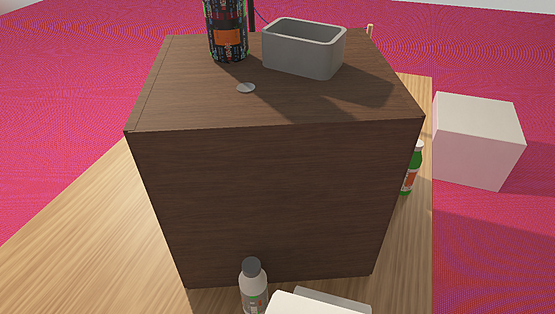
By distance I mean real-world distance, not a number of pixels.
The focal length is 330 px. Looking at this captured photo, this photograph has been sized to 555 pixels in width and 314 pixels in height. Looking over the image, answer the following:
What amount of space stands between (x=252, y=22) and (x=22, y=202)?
65.85 inches

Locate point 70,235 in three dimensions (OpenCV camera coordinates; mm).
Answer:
(-452, 172, 729)

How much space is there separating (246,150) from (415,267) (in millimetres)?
459

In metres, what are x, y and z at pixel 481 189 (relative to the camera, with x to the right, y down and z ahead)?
(1.133, 0.180, 1.857)

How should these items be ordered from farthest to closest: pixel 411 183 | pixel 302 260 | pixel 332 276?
1. pixel 411 183
2. pixel 332 276
3. pixel 302 260

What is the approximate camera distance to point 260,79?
481 millimetres

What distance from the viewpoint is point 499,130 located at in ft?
5.569

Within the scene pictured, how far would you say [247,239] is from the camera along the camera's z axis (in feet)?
1.784

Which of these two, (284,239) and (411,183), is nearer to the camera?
(284,239)

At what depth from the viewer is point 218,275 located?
60.9cm

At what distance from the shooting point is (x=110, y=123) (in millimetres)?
2366

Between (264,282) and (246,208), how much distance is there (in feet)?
0.450

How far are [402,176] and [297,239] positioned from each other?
0.651ft

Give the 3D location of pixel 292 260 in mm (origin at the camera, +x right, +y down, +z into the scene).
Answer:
(27, 185, 595)

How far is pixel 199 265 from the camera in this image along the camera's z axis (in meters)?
0.583

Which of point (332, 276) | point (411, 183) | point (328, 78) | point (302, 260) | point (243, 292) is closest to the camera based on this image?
point (328, 78)

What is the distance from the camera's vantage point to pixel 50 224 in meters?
0.753

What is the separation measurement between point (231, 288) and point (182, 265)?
0.113 metres

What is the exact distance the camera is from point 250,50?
556mm

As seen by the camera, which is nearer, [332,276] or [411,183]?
[332,276]

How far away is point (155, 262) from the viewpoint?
0.678m

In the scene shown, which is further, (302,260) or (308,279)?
(308,279)

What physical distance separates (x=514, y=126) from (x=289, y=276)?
166.3 cm
